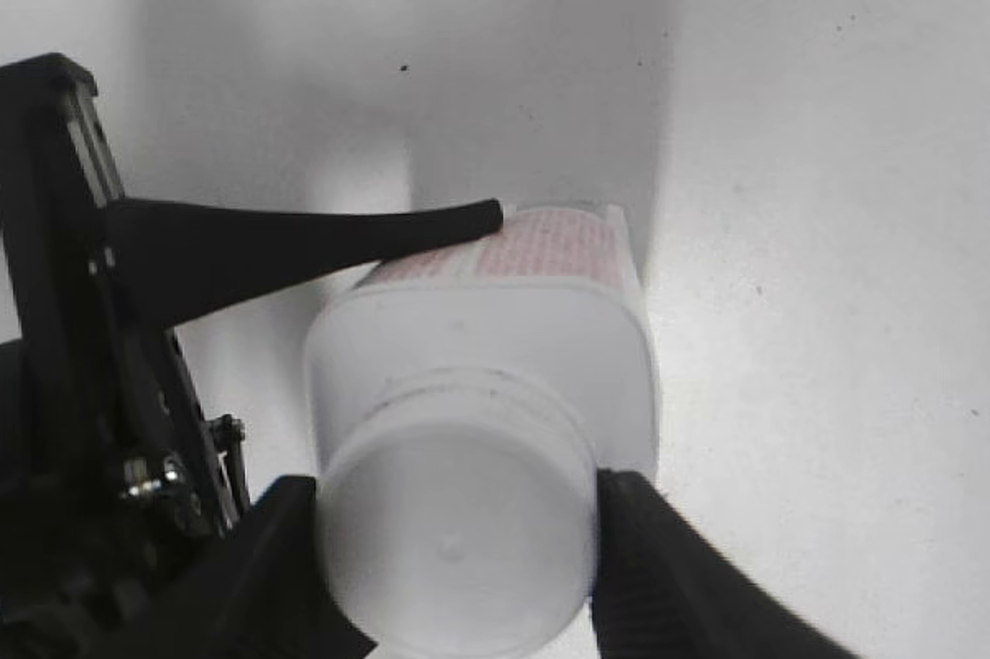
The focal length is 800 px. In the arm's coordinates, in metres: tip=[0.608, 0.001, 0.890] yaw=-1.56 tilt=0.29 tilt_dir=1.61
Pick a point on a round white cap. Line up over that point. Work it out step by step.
Round white cap: pixel (456, 551)
Going straight down, the gripper lands at: (459, 533)
Gap right in the picture ≈ 0.004 m
Gap up in the picture ≈ 0.007 m (as if seen from straight overhead; perspective puts the point's pixel below the landing spot)
Picture right, in the arm's axes = (cos(yaw), sin(yaw)) = (cos(-1.56), sin(-1.56)) = (0.011, -1.000)
Picture up, in the arm's axes = (-sin(yaw), cos(yaw)) = (1.000, 0.011)
Move = gap right * picture right + gap up * picture up = 0.004 * (0.011, -1.000) + 0.007 * (1.000, 0.011) = (0.007, -0.004) m
New position = tip + move = (0.608, 0.001) + (0.007, -0.004) = (0.615, -0.003) m
Length of the move = sqrt(0.007^2 + (-0.004)^2) = 0.008 m
Already lined up (within 0.02 m)? 0.008 < 0.02, so yes
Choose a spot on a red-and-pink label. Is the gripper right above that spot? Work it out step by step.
Red-and-pink label: pixel (545, 250)
Going straight down, the gripper lands at: (459, 533)
Gap right in the picture ≈ 0.005 m
Gap up in the picture ≈ 0.033 m
Picture right, in the arm's axes = (cos(yaw), sin(yaw)) = (cos(-1.56), sin(-1.56)) = (0.011, -1.000)
Picture up, in the arm's axes = (-sin(yaw), cos(yaw)) = (1.000, 0.011)
Move = gap right * picture right + gap up * picture up = 0.005 * (0.011, -1.000) + 0.033 * (1.000, 0.011) = (0.033, -0.005) m
New position = tip + move = (0.608, 0.001) + (0.033, -0.005) = (0.641, -0.004) m
Length of the move = sqrt(0.033^2 + (-0.005)^2) = 0.033 m
Lined up (within 0.02 m)? 0.033 >= 0.02, so no
